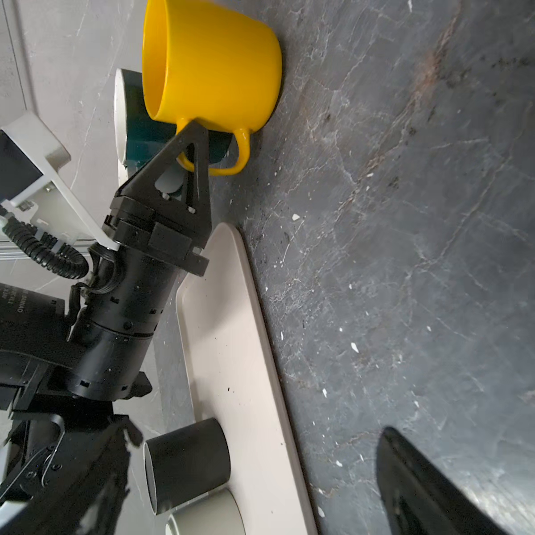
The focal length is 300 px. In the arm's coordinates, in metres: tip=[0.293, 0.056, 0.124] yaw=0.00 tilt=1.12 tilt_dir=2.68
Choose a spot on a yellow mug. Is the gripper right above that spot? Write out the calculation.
Yellow mug: pixel (213, 58)
Spot straight below the gripper: (449, 367)
Error right in the picture ~ -0.125 m
Error up in the picture ~ 0.183 m
Picture right, in the arm's axes = (cos(yaw), sin(yaw)) = (cos(0.00), sin(0.00)) = (1.000, 0.000)
Picture up, in the arm's axes = (-sin(yaw), cos(yaw)) = (0.000, 1.000)
Move = error right * picture right + error up * picture up = -0.125 * (1.000, 0.000) + 0.183 * (0.000, 1.000) = (-0.125, 0.183) m
Target = tip + move = (0.293, 0.056) + (-0.125, 0.183) = (0.168, 0.239) m
Distance to move = sqrt((-0.125)**2 + 0.183**2) = 0.222 m
Lined up (within 0.02 m)? 0.222 >= 0.02, so no
